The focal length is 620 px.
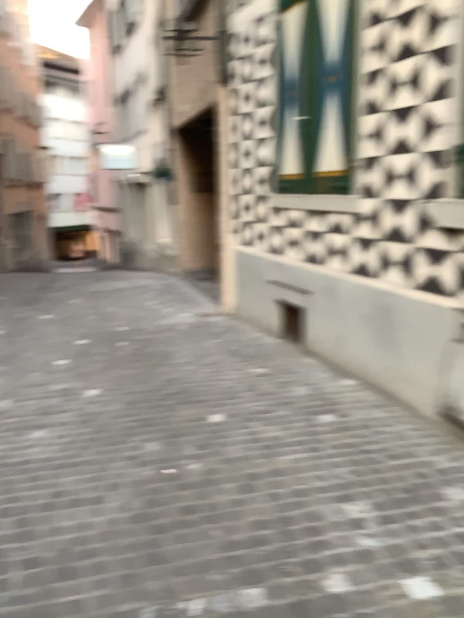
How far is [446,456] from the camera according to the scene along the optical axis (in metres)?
3.14

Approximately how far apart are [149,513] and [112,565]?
38 cm

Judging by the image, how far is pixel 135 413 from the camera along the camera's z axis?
3929mm

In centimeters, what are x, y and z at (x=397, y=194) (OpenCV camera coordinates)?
(103, -71, 386)

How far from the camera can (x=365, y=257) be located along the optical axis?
4.31 meters

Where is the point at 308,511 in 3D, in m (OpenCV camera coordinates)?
(0.33, 0.87, 2.65)

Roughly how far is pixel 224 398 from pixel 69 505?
1.56 metres

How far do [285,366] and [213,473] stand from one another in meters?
1.93

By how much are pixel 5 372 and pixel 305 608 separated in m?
3.53

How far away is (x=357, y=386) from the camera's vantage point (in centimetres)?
436

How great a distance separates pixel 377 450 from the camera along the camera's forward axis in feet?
10.6

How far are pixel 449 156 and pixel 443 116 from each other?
0.73ft

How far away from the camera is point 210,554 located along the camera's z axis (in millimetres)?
2366

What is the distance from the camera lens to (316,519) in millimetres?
2580

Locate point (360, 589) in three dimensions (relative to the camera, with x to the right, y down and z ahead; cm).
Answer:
(45, 98, 213)

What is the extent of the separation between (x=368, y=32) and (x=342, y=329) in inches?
81.1

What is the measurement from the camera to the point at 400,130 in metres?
3.79

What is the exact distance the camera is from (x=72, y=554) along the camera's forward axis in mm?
2406
